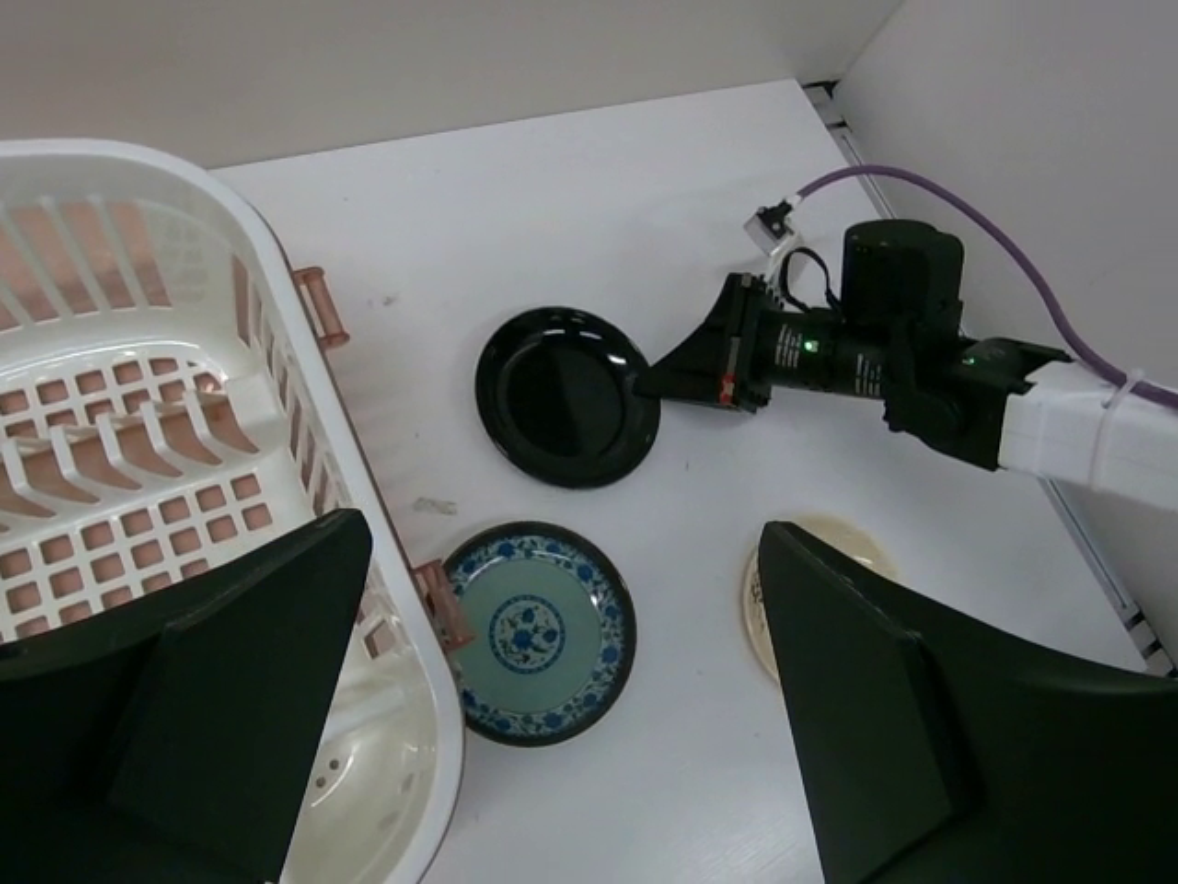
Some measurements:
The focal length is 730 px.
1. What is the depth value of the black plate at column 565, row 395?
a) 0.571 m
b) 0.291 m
a
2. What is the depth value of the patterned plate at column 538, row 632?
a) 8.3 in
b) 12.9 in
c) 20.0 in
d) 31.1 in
c
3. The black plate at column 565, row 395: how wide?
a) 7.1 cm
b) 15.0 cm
b
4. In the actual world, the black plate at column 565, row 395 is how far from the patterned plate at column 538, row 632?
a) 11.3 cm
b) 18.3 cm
b
